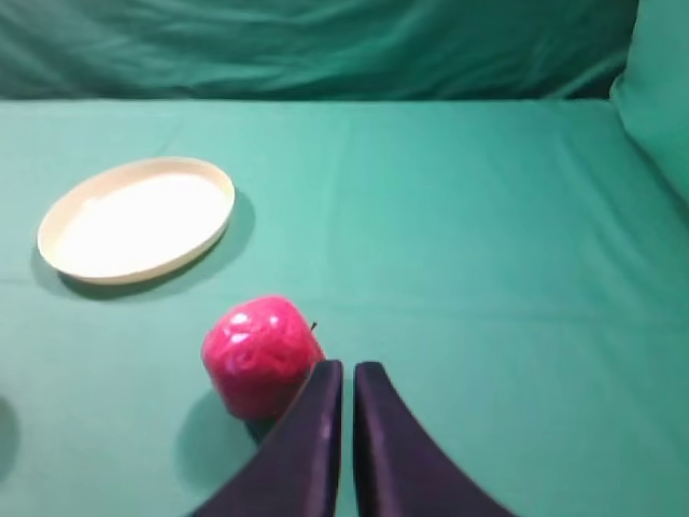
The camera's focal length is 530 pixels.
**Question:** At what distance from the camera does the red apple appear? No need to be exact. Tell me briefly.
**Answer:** About 312 millimeters from the camera.

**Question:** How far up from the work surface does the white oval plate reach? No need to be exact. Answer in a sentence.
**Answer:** I'd say 20 millimeters.

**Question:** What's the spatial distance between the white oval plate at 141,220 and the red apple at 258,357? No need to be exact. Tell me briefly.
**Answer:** Looks like 288 millimeters.

